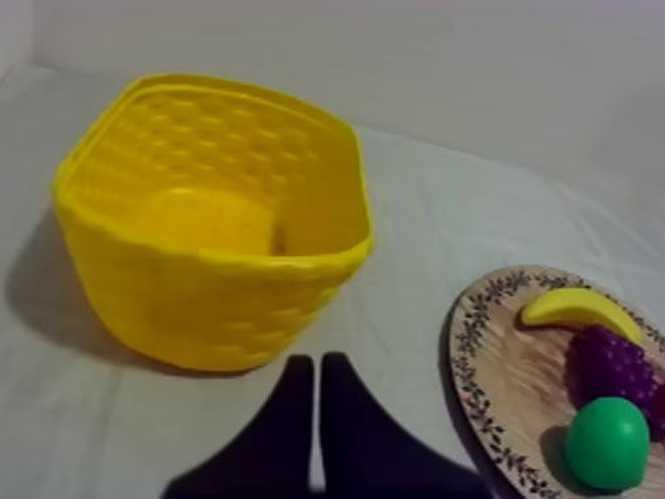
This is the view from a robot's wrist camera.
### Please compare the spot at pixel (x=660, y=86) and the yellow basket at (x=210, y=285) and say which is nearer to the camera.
Of the two, the spot at pixel (x=660, y=86) and the yellow basket at (x=210, y=285), the one nearest the camera is the yellow basket at (x=210, y=285).

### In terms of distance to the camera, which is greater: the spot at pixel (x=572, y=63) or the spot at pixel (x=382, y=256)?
Depth comparison of the spot at pixel (x=572, y=63) and the spot at pixel (x=382, y=256): the farther is the spot at pixel (x=572, y=63).

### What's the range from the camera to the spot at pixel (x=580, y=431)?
The camera is separated from the spot at pixel (x=580, y=431) by 0.32 m.

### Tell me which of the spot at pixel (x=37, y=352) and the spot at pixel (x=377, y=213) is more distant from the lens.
Between the spot at pixel (x=377, y=213) and the spot at pixel (x=37, y=352), the one that lies farther from the camera is the spot at pixel (x=377, y=213).

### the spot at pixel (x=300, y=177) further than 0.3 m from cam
Yes.

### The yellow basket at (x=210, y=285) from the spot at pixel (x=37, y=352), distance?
The spot at pixel (x=37, y=352) lies at a distance from the yellow basket at (x=210, y=285) of about 0.14 m.

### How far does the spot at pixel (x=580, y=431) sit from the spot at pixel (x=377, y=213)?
The spot at pixel (x=377, y=213) and the spot at pixel (x=580, y=431) sit about 0.30 m from each other.

